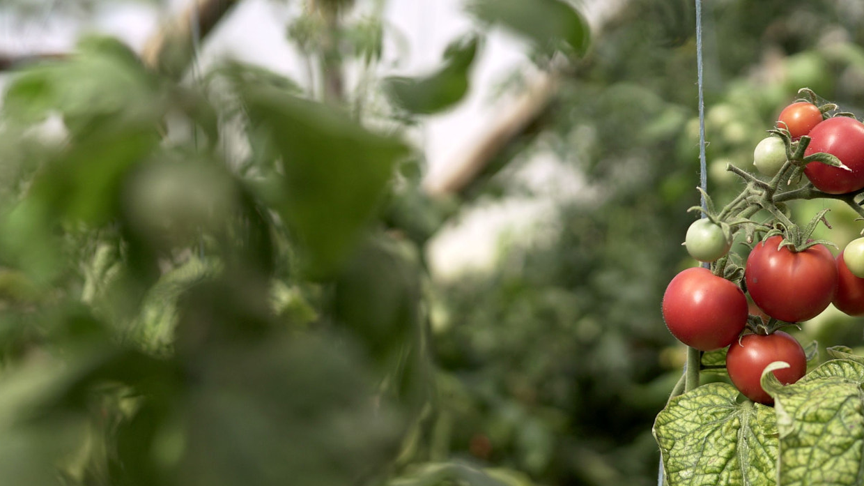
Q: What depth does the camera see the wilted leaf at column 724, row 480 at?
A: Roughly 448 mm.
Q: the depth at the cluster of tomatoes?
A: Looks like 448 mm.
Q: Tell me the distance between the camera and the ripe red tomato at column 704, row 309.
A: 449 mm, roughly.
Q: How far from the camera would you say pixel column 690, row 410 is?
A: Roughly 464 mm.
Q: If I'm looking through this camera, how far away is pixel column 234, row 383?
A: Estimated at 291 mm.
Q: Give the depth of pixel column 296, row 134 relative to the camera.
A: Roughly 282 mm from the viewpoint.
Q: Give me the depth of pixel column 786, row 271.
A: Estimated at 447 mm.
